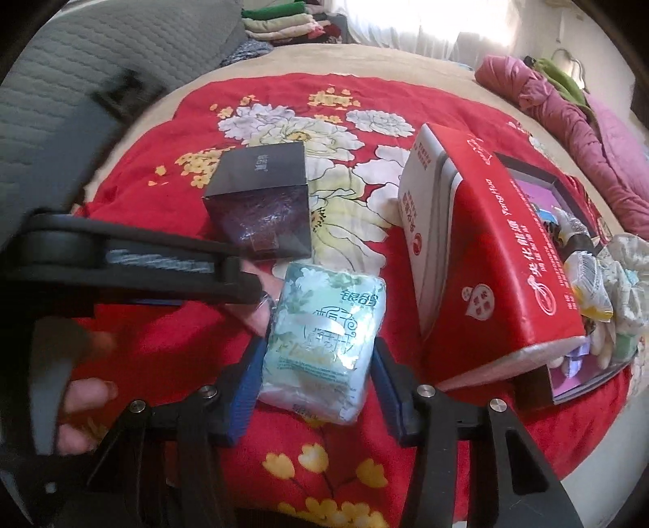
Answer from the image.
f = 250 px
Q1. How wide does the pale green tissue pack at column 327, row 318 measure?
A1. That'd be about 0.048 metres.

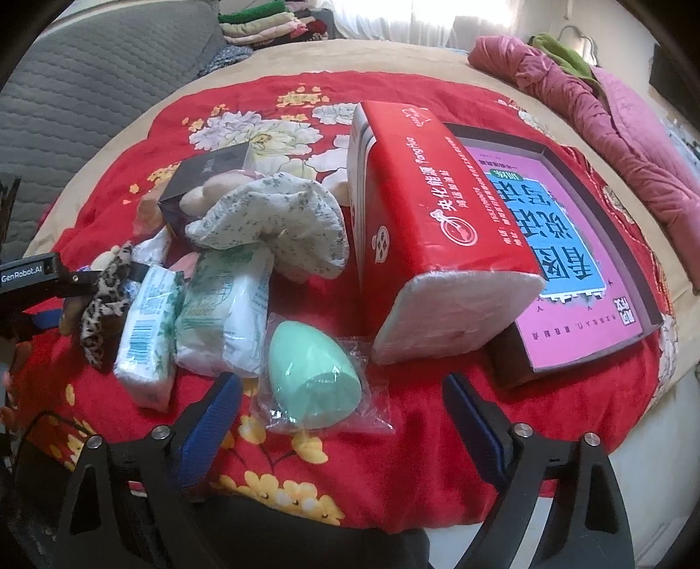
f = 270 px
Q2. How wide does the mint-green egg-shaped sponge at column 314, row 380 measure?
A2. That'd be about 0.037 metres.

